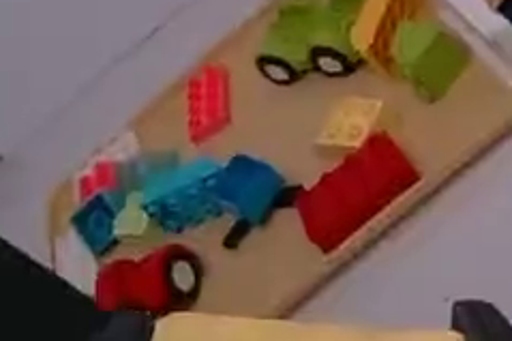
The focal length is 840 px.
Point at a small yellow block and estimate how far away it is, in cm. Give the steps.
Pixel: (354, 116)
Edges: (338, 147), (363, 97)
Size in the image = √((363 − 338)² + (147 − 97)²) = 56 px
Physical size ≈ 3.3 cm
Depth = focal length × physical size ÷ size in the image = 840 × 3.3 ÷ 56 = 49.5 cm
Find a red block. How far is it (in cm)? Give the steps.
Pixel: (350, 196)
Edges: (305, 230), (402, 152)
Size in the image = √((402 − 305)² + (230 − 152)²) = 124 px
Physical size ≈ 6.4 cm
Depth = focal length × physical size ÷ size in the image = 840 × 6.4 ÷ 124 = 43.4 cm
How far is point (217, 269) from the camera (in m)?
0.489
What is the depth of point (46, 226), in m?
0.641
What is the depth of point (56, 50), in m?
0.769
